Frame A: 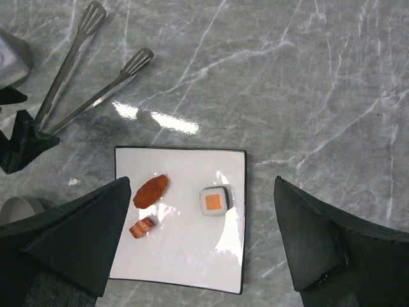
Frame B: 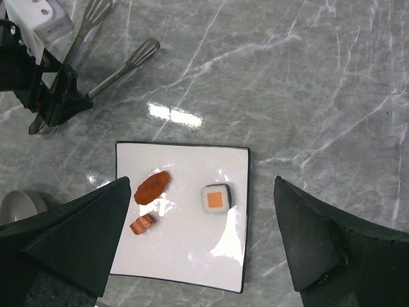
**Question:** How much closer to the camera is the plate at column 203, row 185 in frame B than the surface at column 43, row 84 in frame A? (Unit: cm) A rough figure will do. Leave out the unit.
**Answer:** 7

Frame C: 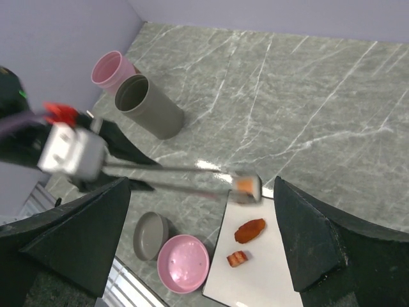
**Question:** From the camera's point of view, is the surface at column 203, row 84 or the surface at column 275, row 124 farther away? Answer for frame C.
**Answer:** surface at column 203, row 84

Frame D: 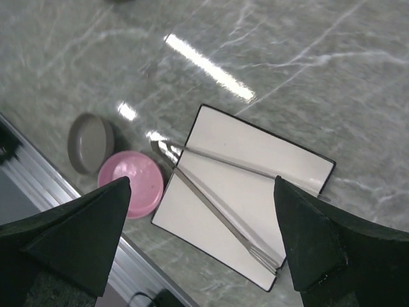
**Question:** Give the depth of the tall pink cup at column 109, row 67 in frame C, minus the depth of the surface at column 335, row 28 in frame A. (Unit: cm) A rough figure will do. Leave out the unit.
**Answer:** 33

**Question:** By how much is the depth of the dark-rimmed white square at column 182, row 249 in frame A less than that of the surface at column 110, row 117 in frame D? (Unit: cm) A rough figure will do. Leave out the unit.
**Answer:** 6

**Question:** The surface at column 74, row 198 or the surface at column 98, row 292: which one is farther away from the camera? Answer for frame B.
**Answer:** surface at column 74, row 198

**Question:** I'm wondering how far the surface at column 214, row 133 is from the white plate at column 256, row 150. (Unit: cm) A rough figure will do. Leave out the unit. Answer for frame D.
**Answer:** 7

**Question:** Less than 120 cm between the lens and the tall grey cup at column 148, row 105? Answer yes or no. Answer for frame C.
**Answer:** yes

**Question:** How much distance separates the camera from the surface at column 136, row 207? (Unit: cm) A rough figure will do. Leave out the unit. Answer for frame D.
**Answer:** 44

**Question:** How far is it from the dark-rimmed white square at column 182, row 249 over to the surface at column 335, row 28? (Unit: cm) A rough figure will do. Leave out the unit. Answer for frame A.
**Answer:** 42

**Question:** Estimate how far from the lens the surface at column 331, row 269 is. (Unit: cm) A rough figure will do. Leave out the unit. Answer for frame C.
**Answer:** 8

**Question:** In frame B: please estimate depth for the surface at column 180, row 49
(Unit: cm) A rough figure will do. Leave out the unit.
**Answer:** 41

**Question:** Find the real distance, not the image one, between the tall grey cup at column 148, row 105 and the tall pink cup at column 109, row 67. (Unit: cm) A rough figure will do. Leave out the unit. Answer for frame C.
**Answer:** 26

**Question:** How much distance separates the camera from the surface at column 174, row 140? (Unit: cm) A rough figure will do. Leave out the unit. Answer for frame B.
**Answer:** 41

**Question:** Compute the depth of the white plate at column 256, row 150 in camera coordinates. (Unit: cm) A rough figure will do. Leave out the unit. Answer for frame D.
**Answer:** 38

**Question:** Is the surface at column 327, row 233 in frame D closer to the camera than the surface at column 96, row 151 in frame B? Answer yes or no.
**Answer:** yes

